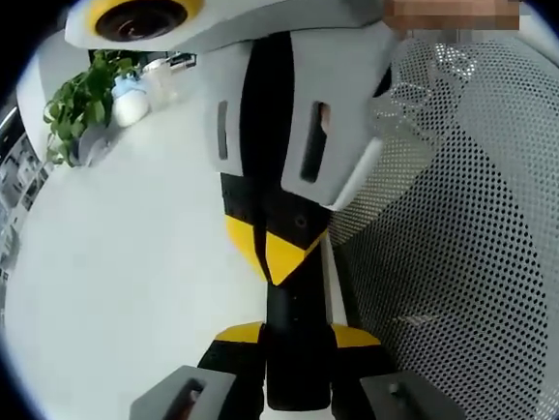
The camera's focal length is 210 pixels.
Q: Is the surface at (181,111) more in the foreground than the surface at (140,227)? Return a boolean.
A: false
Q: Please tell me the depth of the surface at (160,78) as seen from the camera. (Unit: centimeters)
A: about 36.0cm
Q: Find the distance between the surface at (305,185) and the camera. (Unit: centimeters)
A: about 7.8cm
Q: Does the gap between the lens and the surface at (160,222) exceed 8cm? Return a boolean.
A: true
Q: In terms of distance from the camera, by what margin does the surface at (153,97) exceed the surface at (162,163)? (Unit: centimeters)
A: about 13.9cm
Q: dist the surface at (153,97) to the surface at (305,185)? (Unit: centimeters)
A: about 55.4cm
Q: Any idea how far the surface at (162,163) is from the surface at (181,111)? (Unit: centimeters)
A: about 20.8cm
